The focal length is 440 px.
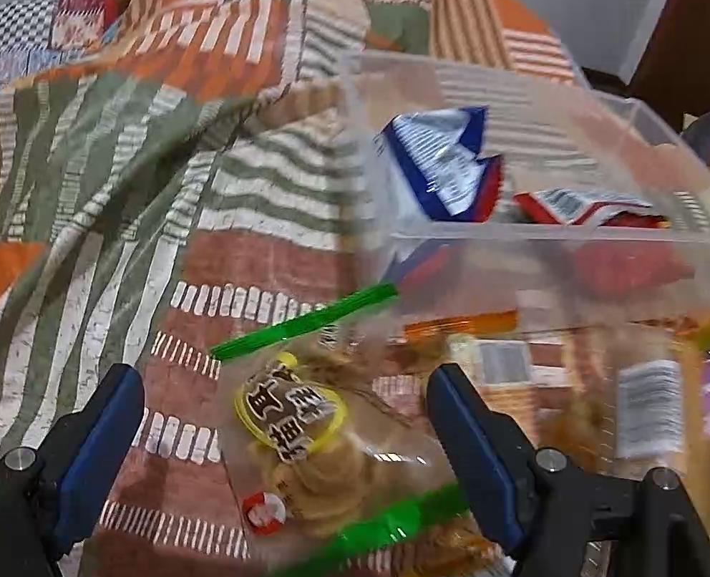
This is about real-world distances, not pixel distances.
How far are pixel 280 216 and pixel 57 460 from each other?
0.597 ft

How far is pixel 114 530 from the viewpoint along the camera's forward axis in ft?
0.41

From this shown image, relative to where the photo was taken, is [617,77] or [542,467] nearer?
[542,467]

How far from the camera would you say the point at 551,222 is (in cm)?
24.1

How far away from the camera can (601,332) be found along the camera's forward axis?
0.721 ft

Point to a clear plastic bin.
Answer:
(559, 233)

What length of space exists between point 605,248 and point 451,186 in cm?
7.5

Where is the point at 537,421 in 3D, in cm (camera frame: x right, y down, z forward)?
(7.2, 5.2, 15.6)

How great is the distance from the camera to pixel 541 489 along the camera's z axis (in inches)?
2.81

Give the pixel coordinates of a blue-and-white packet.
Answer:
(443, 164)

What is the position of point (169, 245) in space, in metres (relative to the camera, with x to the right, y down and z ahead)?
(-0.094, -0.021, 0.209)

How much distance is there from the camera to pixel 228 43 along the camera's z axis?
0.38m

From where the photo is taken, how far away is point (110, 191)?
0.19 m

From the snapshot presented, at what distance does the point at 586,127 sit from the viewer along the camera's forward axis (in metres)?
0.29

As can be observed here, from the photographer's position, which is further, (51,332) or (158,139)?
(158,139)

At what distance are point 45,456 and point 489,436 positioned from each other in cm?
8.8

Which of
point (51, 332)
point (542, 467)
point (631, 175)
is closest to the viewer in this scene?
point (542, 467)

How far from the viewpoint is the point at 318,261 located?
0.730 feet

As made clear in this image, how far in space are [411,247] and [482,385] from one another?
0.198 feet
